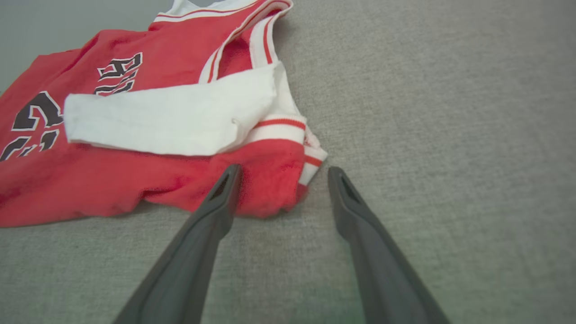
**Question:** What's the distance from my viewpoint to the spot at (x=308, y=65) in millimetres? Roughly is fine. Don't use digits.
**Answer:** One hundred fifty-three millimetres.

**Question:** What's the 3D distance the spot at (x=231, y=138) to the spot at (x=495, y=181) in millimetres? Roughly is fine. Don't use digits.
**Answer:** One hundred eighteen millimetres.

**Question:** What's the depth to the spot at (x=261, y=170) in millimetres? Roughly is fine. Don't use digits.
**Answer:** One hundred five millimetres.

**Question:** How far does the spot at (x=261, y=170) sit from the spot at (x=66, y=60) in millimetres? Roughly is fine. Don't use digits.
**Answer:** Three hundred twenty-nine millimetres.

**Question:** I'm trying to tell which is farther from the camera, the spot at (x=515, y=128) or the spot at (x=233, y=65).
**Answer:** The spot at (x=233, y=65).

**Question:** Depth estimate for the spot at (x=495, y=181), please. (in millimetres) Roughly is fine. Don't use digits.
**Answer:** Ninety-one millimetres.

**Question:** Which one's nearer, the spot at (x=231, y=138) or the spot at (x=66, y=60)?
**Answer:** The spot at (x=231, y=138).

